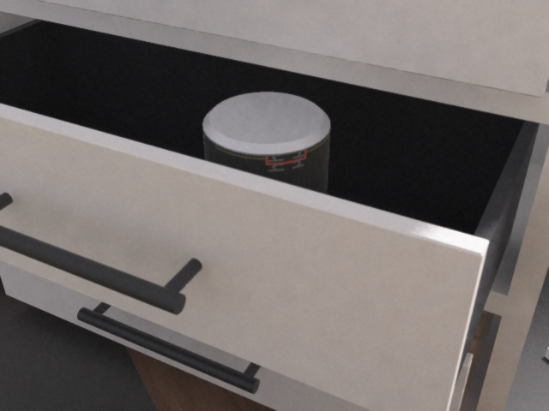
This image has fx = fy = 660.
(1) i need the depth for the spot at (483, 170)
(Unit: inches) Tell me briefly.
Solution: Estimated at 17.6 inches.
(2) Compare the depth of the spot at (64, 12) and the spot at (320, 277); which is closer to the camera? Answer in a sentence.
Solution: The spot at (320, 277) is nearer the lens.
(3) What is the depth value of the spot at (310, 393)? (Unit: inches) Tell me briefly.
Solution: Depth: 19.0 inches.
(4) Is the spot at (315, 375) located more distant from the camera compared to the spot at (231, 387)? Answer yes or no.
Solution: no
(5) Is the spot at (515, 128) in excess of 25 inches from the lens? Answer yes or no.
Solution: no
(6) What distance is there between the spot at (310, 393) and the spot at (515, 128)? (Unit: inches) Tell me briefly.
Solution: About 9.3 inches apart.
(7) If you measured straight from the spot at (231, 387) to the spot at (64, 12) with a ruler, what would you get? (Unit: inches) Tell me briefly.
Solution: Around 12.3 inches, point to point.
